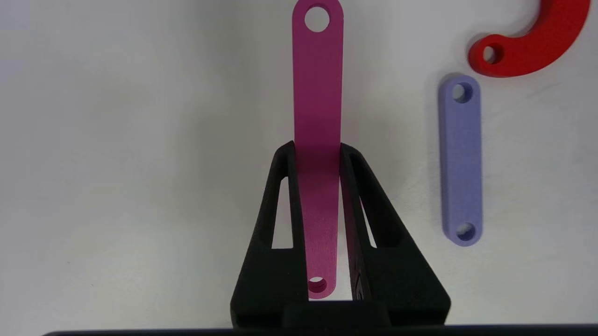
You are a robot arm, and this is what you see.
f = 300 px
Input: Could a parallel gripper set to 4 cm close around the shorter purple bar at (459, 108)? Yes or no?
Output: Yes
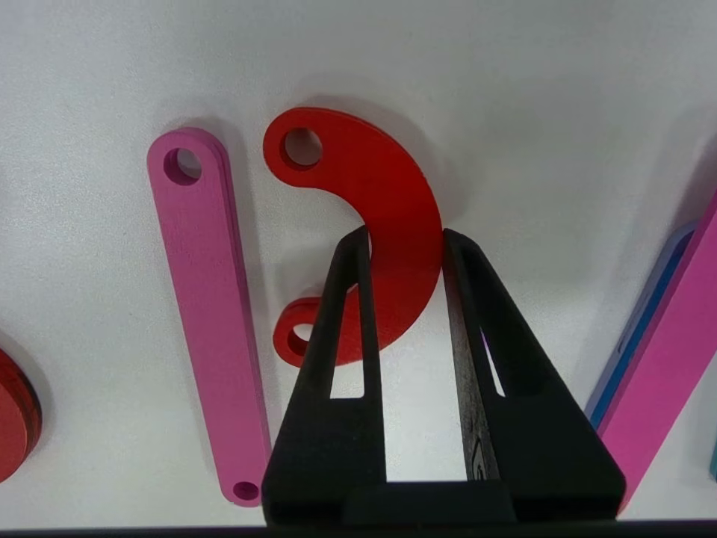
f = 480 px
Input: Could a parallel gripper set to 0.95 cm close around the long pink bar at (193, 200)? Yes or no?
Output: No
